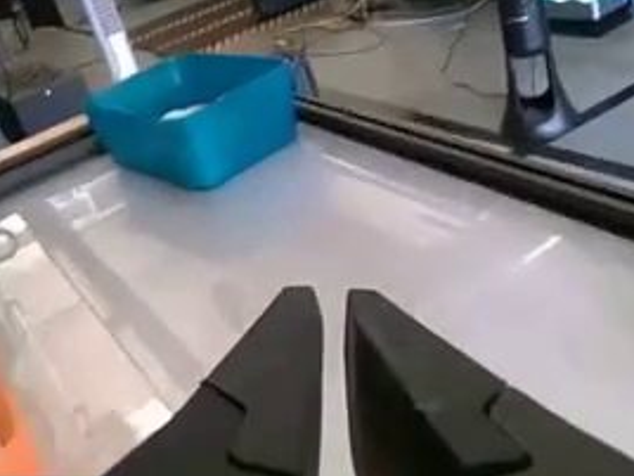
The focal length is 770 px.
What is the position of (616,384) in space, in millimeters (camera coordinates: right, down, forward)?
(121, 59, 326)

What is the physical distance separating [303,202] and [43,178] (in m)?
0.326

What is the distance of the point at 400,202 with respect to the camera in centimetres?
51.2

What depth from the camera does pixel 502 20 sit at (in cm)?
235.0

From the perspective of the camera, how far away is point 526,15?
231.8cm

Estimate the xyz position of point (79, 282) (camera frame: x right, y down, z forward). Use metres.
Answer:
(-0.167, 0.031, 0.532)

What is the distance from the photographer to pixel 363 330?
3.50 inches

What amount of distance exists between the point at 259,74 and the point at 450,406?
0.613 metres

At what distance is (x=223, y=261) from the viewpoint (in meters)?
0.504

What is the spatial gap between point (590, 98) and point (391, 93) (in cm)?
75.3

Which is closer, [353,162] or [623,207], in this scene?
[623,207]

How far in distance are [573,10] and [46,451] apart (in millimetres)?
3070

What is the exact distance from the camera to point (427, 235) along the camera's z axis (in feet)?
1.531

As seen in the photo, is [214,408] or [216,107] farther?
[216,107]

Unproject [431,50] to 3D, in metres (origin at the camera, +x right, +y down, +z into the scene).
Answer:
(0.488, -0.808, 3.332)

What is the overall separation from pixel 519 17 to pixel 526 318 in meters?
2.127

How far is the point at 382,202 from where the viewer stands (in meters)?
0.519

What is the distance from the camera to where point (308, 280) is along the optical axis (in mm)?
456

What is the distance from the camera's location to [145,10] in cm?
445.6

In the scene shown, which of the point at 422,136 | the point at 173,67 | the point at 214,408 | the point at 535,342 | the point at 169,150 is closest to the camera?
the point at 214,408

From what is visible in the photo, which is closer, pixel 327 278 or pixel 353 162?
pixel 327 278

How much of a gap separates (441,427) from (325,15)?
4.256m

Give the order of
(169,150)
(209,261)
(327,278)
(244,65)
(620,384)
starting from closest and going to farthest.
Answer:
(620,384), (327,278), (209,261), (169,150), (244,65)
